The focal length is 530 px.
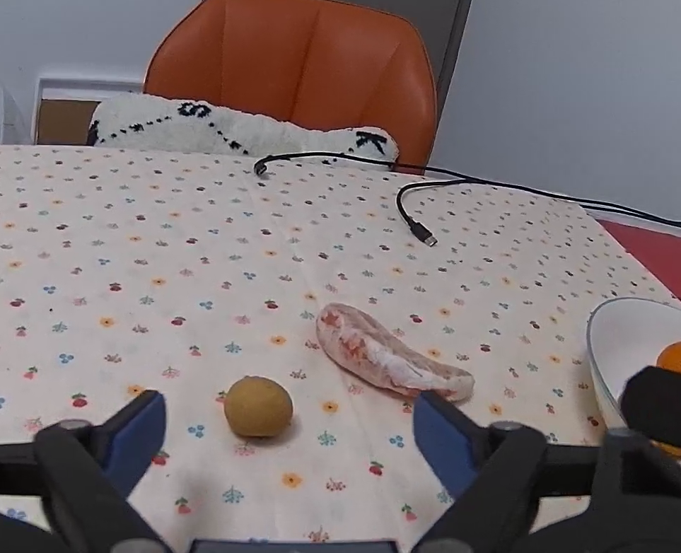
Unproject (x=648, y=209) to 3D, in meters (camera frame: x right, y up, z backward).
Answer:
(0.674, 0.143, -0.999)

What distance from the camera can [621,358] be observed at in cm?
30.0

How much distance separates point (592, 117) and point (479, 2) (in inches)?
27.49

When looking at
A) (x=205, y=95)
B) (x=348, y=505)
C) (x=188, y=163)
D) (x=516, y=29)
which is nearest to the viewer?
(x=348, y=505)

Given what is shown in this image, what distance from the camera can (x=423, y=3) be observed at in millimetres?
1594

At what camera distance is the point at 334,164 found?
542 millimetres

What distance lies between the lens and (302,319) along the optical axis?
290 millimetres

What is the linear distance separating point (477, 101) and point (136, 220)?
1.499 meters

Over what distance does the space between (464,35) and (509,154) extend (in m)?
0.528

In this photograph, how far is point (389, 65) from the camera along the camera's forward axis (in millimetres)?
808

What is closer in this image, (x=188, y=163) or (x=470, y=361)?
(x=470, y=361)

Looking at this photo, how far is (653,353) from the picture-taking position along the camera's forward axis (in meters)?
0.315

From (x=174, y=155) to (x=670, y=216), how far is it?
3.206 feet

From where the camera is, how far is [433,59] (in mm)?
1716

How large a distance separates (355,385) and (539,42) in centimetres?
139.4

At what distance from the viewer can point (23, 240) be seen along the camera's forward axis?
0.286 meters

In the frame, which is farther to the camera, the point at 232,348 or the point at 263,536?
the point at 232,348

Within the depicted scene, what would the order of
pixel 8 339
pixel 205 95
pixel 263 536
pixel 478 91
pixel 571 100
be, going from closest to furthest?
pixel 263 536 → pixel 8 339 → pixel 205 95 → pixel 571 100 → pixel 478 91

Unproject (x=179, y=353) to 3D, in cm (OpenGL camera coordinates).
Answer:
(-7.6, -3.7, -24.2)

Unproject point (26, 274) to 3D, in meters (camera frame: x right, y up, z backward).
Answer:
(-0.176, 0.001, -0.258)

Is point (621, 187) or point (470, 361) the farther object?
point (621, 187)

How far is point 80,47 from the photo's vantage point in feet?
4.476

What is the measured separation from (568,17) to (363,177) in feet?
3.558
